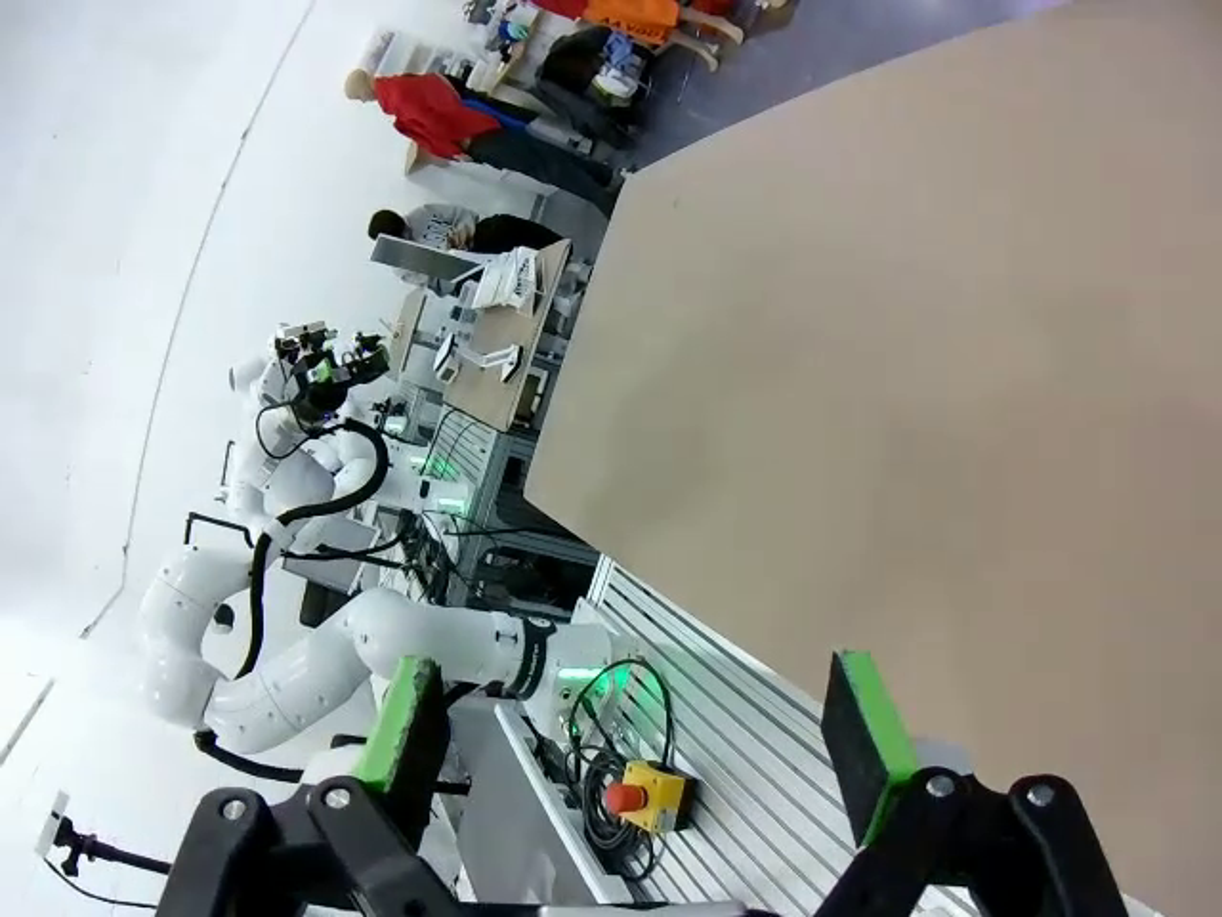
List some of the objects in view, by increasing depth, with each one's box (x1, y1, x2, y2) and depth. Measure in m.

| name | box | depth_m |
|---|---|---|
| wooden desk | [527, 0, 1222, 915] | 0.485 |
| yellow emergency stop box | [621, 760, 695, 835] | 0.775 |
| wooden desk | [443, 241, 571, 432] | 2.271 |

